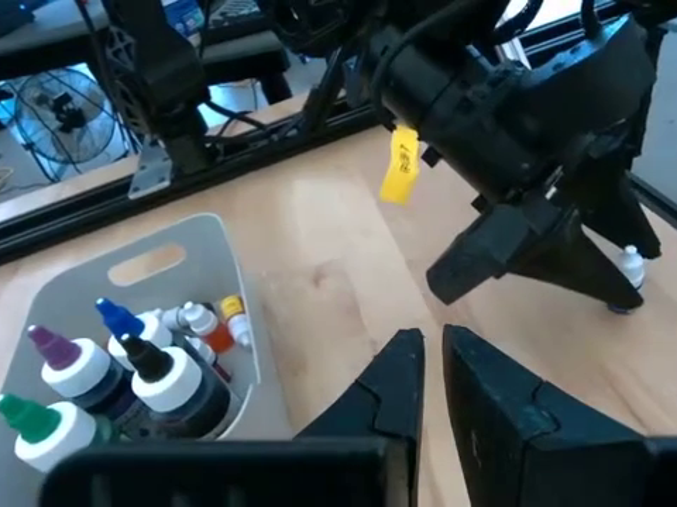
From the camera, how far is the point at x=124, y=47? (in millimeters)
About 446 millimeters.

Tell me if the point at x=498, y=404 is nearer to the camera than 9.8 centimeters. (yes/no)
Yes.

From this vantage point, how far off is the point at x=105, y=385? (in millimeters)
About 245 millimeters.

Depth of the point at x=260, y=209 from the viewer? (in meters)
About 0.485 meters.

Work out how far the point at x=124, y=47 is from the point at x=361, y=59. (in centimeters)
About 30.2 centimeters.

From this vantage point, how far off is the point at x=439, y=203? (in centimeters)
About 40.2 centimeters.

